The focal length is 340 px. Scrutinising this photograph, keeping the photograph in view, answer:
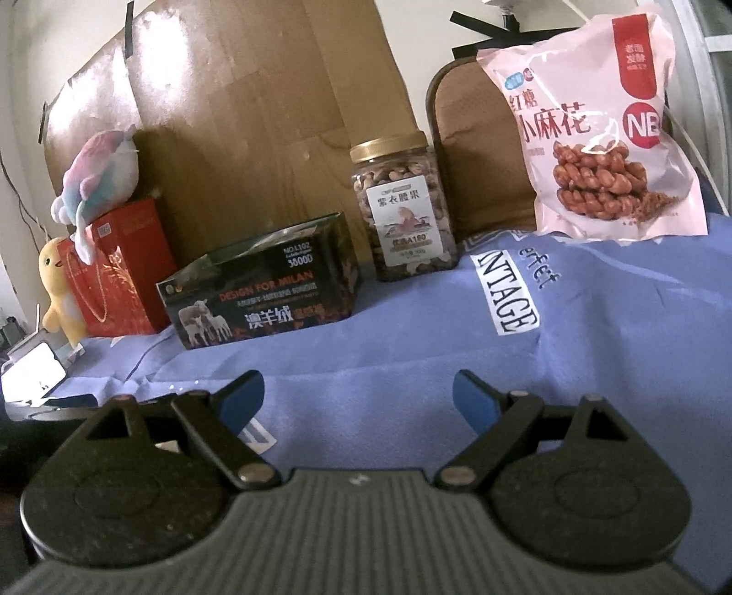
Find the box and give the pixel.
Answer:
[261,293]

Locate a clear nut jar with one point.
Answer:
[405, 211]

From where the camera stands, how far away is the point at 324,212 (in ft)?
1.515

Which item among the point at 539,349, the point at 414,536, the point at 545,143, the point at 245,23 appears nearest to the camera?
the point at 414,536

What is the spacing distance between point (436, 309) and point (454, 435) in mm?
134

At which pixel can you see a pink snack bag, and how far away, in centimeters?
[595, 124], 22.4 centimeters

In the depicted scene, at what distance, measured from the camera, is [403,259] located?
357mm

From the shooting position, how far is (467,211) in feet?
1.343

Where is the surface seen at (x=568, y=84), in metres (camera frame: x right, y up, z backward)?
(0.202, 0.197, -0.231)

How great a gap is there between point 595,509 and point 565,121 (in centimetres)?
33.2

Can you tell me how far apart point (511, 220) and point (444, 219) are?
0.390 ft

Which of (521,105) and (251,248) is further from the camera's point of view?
(251,248)

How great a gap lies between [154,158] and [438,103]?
442 mm

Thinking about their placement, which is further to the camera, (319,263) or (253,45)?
(253,45)

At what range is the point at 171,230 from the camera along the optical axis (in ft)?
1.672

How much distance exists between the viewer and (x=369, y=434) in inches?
6.62

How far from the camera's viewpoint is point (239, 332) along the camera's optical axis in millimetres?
330

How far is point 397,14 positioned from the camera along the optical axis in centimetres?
32.4

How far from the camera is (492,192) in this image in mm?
388

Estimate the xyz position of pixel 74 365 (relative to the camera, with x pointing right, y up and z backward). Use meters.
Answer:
(-0.457, -0.118, -0.404)
